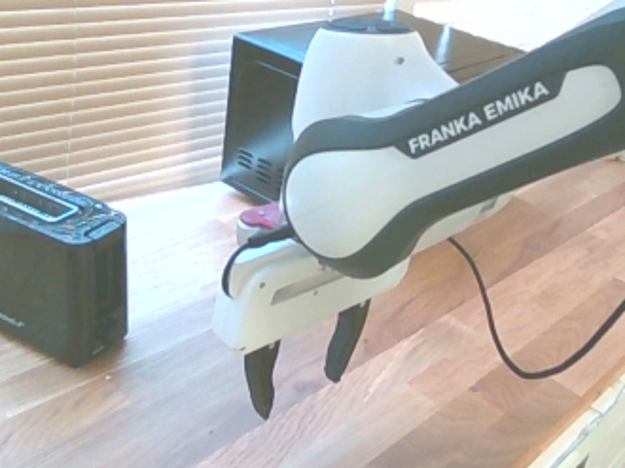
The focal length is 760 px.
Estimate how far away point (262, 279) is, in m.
0.562
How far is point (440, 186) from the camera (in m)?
0.405
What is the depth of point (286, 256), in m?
0.580
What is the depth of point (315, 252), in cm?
45.7
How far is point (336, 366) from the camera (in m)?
0.714
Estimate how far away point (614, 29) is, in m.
0.349
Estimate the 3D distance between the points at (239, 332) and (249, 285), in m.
0.040
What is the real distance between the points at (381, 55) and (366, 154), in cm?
12.2
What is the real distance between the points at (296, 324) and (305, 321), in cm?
1.0
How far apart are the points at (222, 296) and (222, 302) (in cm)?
0.4
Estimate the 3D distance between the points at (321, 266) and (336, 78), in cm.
15.8
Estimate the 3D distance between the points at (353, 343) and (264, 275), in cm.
17.7
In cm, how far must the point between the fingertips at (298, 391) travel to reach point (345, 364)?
5.1
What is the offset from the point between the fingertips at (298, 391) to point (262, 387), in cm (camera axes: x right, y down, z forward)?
-2.7, -1.8, -5.5
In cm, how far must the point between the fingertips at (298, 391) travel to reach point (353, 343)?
6.6
